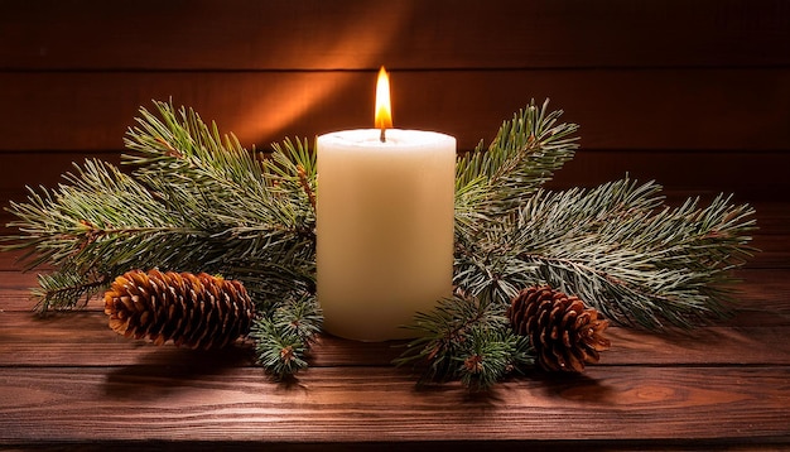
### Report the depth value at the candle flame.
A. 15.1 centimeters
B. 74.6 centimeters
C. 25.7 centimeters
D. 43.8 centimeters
B

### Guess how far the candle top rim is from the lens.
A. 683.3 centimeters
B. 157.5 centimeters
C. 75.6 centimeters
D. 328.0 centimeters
C

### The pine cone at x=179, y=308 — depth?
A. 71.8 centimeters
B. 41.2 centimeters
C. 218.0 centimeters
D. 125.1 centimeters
A

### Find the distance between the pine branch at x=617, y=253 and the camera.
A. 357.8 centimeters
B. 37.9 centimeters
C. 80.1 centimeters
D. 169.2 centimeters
C

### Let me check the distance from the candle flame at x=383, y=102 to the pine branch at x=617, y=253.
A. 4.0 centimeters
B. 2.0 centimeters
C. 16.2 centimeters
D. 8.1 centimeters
C

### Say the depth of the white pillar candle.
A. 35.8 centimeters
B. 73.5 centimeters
B

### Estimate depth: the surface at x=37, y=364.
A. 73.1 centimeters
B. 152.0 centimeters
A

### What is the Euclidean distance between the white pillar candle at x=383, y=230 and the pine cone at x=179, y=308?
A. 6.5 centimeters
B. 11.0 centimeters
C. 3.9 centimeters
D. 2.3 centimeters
B

